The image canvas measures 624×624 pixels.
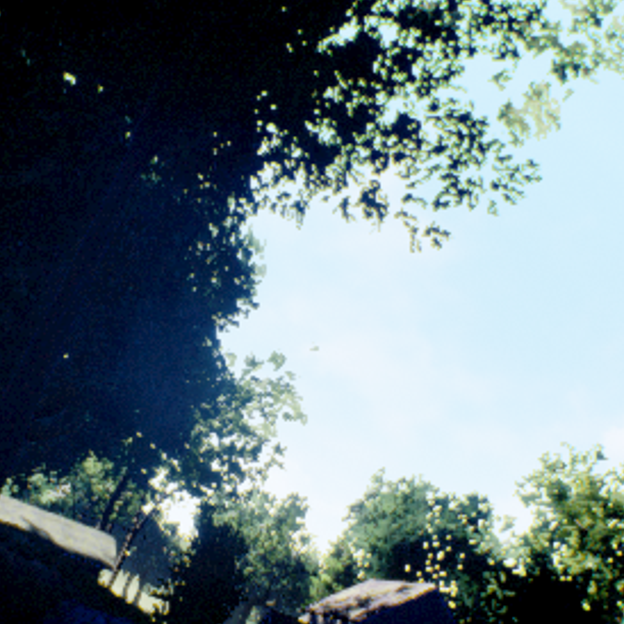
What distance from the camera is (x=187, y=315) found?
3538 cm

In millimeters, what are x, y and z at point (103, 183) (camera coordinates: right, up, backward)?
(-9027, 5511, -31223)

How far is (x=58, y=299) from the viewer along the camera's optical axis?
44.4 ft

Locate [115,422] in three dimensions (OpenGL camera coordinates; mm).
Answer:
(-11161, -6259, -39867)

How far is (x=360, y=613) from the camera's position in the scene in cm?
5248

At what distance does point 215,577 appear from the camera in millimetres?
32974

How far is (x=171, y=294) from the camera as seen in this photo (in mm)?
31619

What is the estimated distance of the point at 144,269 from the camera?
99.5ft

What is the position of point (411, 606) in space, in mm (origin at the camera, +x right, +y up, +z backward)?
(7263, -21856, -53336)

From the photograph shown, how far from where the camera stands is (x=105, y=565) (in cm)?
4231

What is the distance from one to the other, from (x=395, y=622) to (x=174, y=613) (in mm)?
25461

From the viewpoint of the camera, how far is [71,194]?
104 ft

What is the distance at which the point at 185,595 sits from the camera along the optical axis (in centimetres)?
3203
